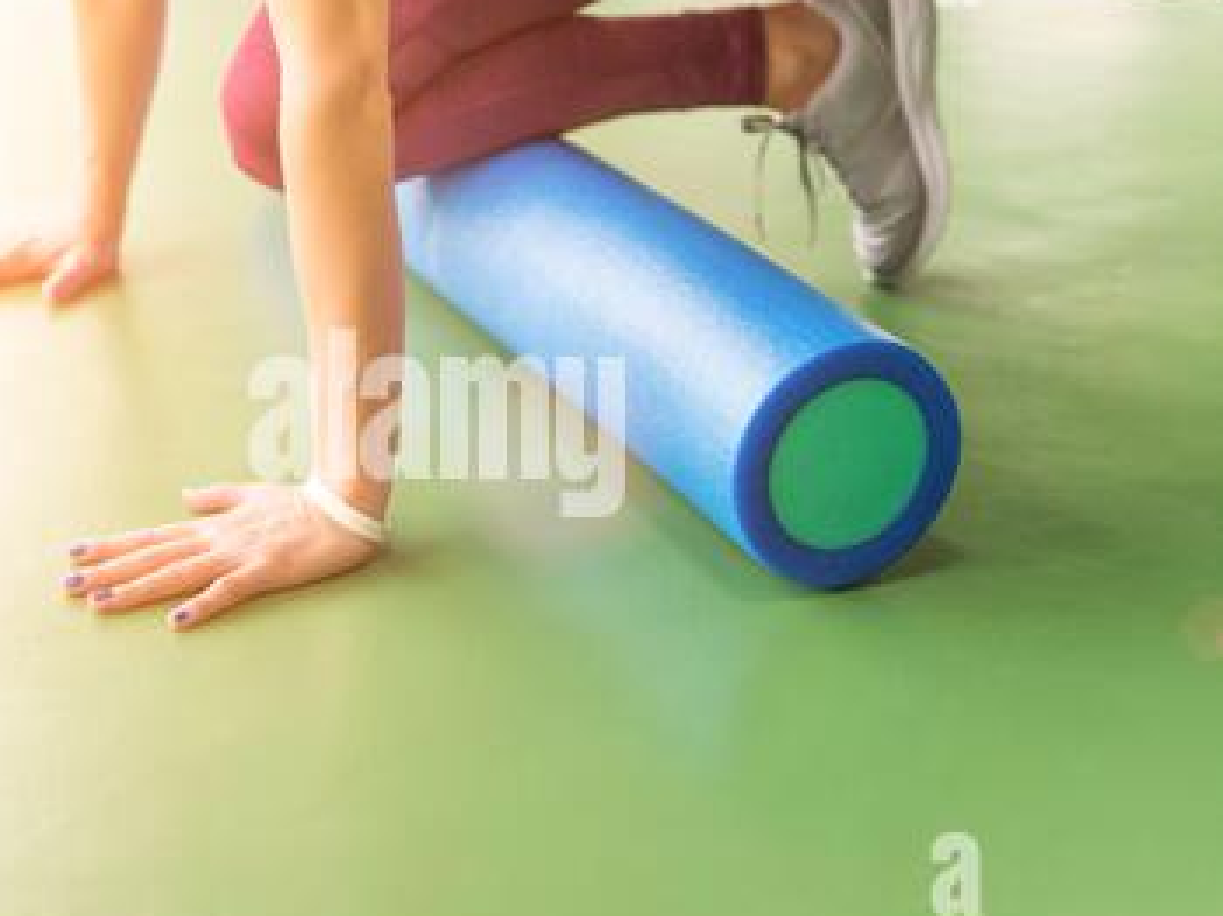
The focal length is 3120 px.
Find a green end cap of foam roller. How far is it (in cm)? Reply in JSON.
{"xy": [847, 463], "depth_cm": 185.2}
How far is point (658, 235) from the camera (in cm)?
199.5
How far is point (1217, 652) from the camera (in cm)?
179.6
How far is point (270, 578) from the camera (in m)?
1.87
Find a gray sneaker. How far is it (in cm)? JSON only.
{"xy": [878, 110], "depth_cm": 223.8}
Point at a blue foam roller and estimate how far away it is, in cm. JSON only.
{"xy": [700, 358], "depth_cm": 188.3}
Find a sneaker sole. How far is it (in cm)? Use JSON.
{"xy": [917, 89], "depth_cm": 224.3}
